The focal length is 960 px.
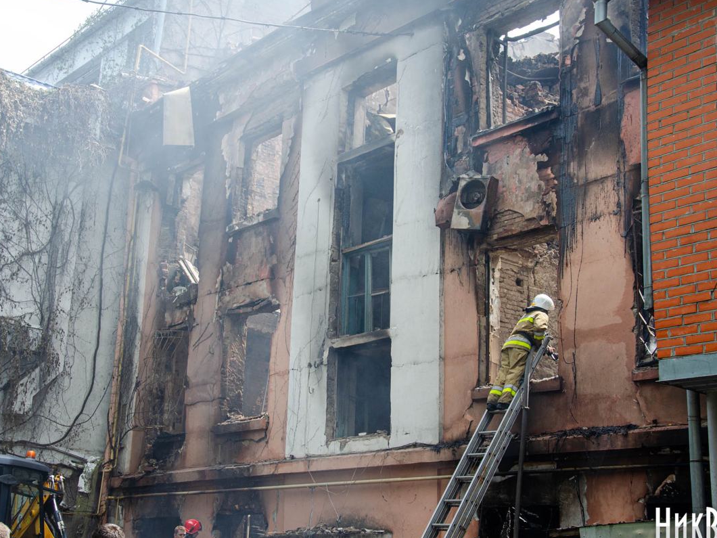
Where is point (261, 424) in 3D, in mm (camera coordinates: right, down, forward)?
(-1540, 2468, 15190)

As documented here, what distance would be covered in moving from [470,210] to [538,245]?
7.71 ft

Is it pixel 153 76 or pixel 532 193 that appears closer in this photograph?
pixel 532 193

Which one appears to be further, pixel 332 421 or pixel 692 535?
pixel 332 421

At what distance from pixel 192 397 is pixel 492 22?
27.2 feet

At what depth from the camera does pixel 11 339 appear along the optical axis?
17914 millimetres

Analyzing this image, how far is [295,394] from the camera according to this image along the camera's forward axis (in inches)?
584

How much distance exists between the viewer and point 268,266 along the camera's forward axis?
634 inches

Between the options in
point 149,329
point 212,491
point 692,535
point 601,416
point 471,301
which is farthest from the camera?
point 149,329

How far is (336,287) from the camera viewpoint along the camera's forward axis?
1483 centimetres

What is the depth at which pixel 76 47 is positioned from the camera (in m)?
27.8

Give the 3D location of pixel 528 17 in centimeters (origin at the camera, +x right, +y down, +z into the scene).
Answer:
(229, -339, 1294)

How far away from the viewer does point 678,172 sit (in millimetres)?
7863

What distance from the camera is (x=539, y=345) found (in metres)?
10.9

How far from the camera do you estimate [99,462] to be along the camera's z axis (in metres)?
18.3

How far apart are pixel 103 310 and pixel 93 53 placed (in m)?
10.4

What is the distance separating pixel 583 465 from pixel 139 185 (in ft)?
40.3

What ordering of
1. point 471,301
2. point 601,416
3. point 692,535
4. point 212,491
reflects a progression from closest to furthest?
point 692,535, point 601,416, point 471,301, point 212,491

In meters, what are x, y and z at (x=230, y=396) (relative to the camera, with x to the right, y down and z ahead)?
(-2.20, 2.19, 16.40)

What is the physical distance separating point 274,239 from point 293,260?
0.72m

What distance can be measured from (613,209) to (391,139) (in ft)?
14.5

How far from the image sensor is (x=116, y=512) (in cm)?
1771

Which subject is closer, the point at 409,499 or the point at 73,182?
the point at 409,499
